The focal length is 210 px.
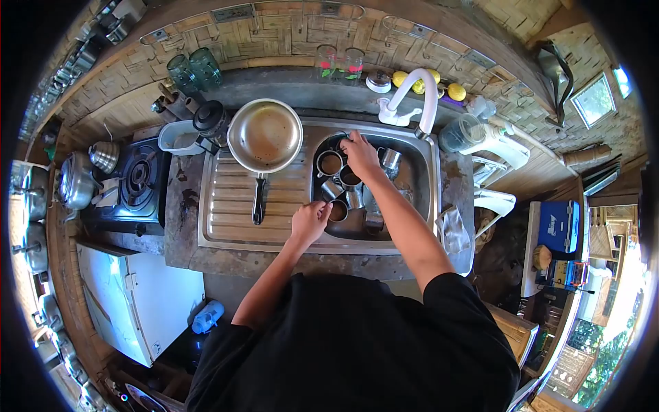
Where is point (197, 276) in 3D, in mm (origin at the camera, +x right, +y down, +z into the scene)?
(-914, 411, 1184)

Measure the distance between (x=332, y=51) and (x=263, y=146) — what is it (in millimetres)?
320

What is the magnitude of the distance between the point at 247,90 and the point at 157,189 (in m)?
0.437

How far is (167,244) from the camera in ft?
1.730

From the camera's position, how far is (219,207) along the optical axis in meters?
0.546

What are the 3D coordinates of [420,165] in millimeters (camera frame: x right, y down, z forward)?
(296, -166, 644)

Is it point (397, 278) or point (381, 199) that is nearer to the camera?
point (381, 199)

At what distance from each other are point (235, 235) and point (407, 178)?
1.884ft

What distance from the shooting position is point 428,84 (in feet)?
0.868

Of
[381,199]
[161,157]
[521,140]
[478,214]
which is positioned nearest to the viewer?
[381,199]

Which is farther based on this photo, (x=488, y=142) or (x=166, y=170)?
(x=488, y=142)

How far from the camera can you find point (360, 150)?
1.621ft

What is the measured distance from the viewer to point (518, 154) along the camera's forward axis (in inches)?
24.94

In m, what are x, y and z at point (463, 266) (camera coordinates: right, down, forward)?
(0.458, 0.177, 0.619)

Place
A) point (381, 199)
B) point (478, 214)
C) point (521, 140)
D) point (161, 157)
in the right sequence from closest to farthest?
point (381, 199) < point (161, 157) < point (521, 140) < point (478, 214)

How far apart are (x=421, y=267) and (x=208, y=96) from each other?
674mm

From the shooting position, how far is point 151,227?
724mm

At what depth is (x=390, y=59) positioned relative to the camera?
43.5cm

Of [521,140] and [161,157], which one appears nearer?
[161,157]

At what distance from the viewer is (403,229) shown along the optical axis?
15.53 inches

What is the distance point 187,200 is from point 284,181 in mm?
316

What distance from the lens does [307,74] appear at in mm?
457

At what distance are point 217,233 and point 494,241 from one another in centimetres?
213.1
